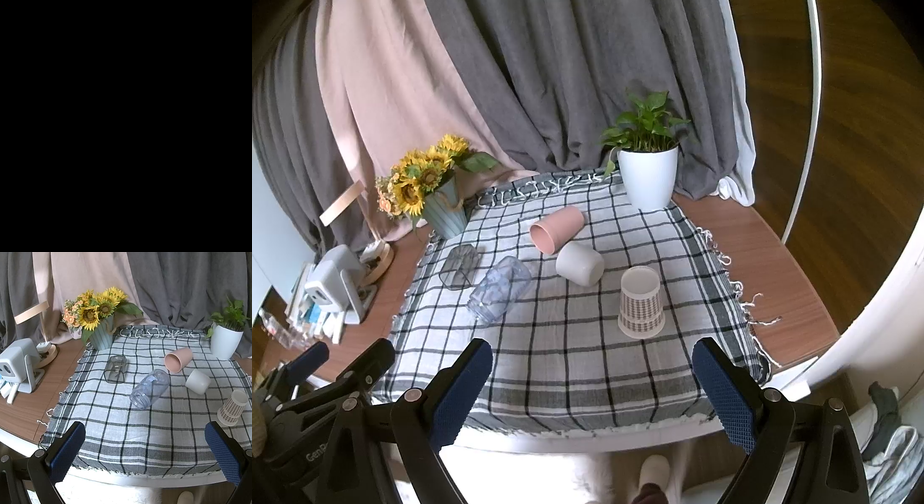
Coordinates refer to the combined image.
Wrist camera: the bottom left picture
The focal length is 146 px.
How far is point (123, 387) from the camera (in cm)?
47.7
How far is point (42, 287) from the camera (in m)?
0.49
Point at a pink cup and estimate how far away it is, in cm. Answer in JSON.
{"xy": [178, 362], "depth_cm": 52.0}
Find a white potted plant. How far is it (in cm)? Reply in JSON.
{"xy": [226, 336], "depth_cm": 49.5}
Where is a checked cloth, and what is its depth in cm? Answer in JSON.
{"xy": [123, 429], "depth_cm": 36.8}
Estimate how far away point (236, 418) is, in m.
0.34
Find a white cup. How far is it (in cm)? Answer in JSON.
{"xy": [198, 382], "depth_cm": 41.5}
